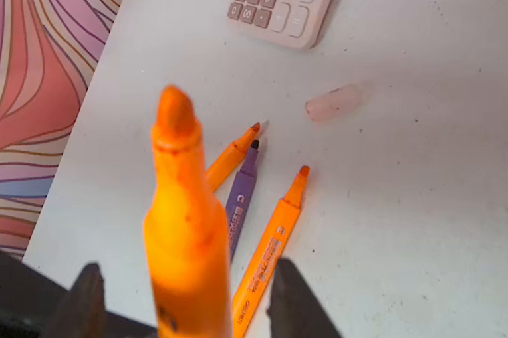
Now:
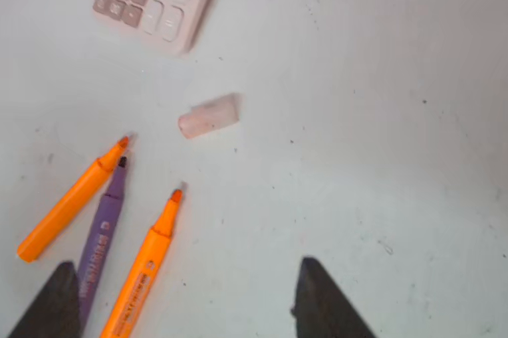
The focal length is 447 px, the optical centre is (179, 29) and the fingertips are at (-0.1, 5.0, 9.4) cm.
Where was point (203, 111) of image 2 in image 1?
[330, 98]
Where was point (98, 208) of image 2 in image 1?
[234, 184]
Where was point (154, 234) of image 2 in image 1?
[285, 204]
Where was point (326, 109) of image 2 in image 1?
[452, 89]
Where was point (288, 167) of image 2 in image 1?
[413, 143]
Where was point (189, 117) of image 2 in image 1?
[316, 103]
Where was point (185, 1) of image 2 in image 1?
[310, 0]
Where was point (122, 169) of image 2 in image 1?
[255, 151]
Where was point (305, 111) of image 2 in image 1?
[430, 92]
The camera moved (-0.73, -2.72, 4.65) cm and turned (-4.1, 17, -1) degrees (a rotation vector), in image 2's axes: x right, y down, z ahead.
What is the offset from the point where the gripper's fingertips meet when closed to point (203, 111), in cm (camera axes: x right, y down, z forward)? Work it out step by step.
In image 1: (330, 98)
Lens distortion: small
Without the rotation = (330, 98) rotated by (4.1, -17, 1) degrees = (190, 64)
Disparity in y = 64 - 111 = -47 px
Pixels from centre = 64 - 29 = 35 px
Depth = (focal length · move down - pixels from centre · move ahead) / disparity = (447 · (-2.72) - 35 · 4.65) / (-47) = (-1215.84 - 162.75) / (-47) = -1378.59 / (-47) = 29.3 cm
Right of the camera ≈ 1.6 cm
Down from the camera ≈ 5.1 cm
Offset = (right, down, depth) - fingertips = (1.6, 5.1, 29.3) - (-0.1, 5.0, 9.4) = (1.7, 0.1, 19.9) cm
If I closed now, would that point be between the fingertips? no
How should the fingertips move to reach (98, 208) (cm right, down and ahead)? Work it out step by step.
In image 1: (234, 184)
Lens distortion: small
Without the rotation = (234, 184) rotated by (4.1, -17, 1) degrees = (98, 150)
Disparity in y = 150 - 208 = -58 px
Pixels from centre = 150 - 29 = 121 px
Depth = (focal length · move down - pixels from centre · move ahead) / disparity = (447 · (-2.72) - 121 · 4.65) / (-58) = (-1215.84 - 562.65) / (-58) = -1778.49 / (-58) = 30.7 cm
Right of the camera ≈ -5.5 cm
Down from the camera ≈ 11.5 cm
Offset = (right, down, depth) - fingertips = (-5.5, 11.5, 30.7) - (-0.1, 5.0, 9.4) = (-5.4, 6.5, 21.3) cm
If I closed now, would that point be between the fingertips? no
